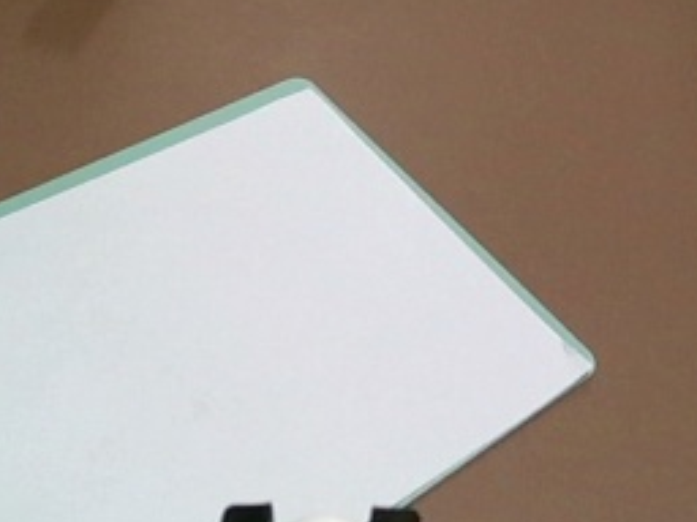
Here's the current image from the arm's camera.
What distance is there between the surface at (96, 406) and the surface at (398, 417)?
11.8 centimetres
At what distance from the camera does the surface at (53, 436) appear?
The camera is 40.9 centimetres from the surface at (53, 436).
What's the range from the camera to the surface at (398, 417)?
Depth: 42.3 centimetres.
